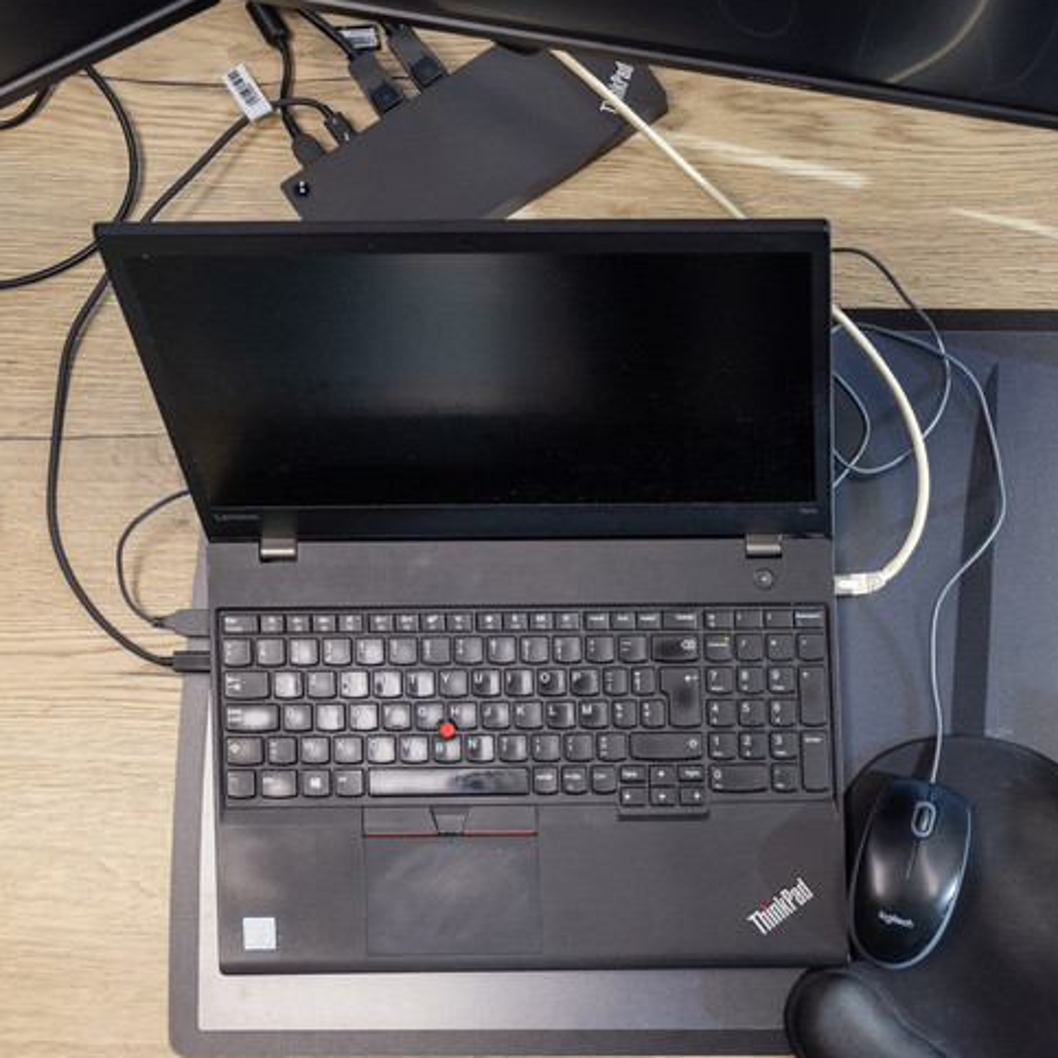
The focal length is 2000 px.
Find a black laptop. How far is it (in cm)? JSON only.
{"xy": [511, 585], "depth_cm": 109.9}
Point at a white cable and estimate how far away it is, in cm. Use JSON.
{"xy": [837, 318], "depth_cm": 116.0}
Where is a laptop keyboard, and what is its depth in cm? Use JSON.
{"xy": [526, 706], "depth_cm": 109.5}
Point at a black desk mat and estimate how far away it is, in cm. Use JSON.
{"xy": [1017, 664], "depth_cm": 114.9}
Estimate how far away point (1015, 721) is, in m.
1.14
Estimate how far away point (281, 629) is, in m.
1.09
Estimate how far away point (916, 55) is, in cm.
99.0
